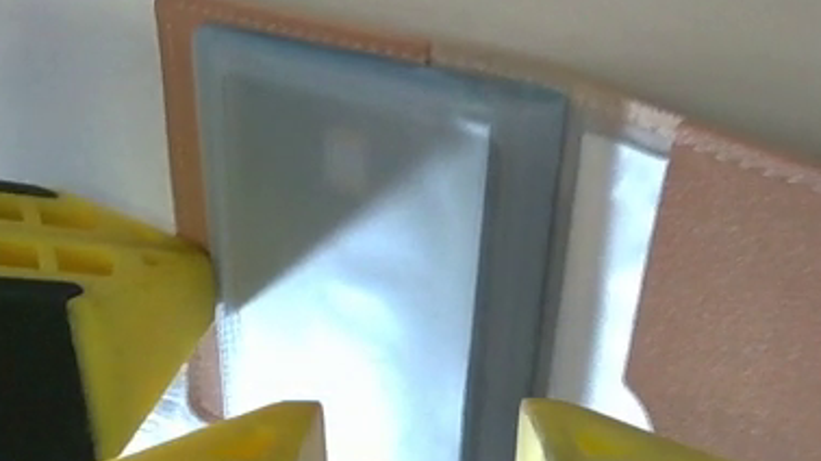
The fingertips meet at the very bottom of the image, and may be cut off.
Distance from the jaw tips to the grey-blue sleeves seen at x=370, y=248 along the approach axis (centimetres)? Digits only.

4.9

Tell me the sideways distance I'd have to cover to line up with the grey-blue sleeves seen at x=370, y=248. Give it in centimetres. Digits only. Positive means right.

-0.8

